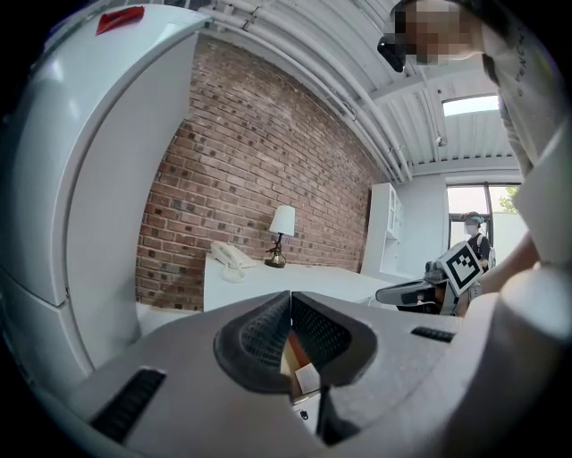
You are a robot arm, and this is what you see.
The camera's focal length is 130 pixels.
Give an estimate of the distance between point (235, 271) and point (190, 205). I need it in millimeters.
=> 458
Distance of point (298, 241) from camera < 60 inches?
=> Yes
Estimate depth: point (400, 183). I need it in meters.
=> 2.219
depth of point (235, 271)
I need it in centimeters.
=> 51.8
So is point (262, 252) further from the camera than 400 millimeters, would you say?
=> Yes
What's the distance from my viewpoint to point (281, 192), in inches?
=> 37.8
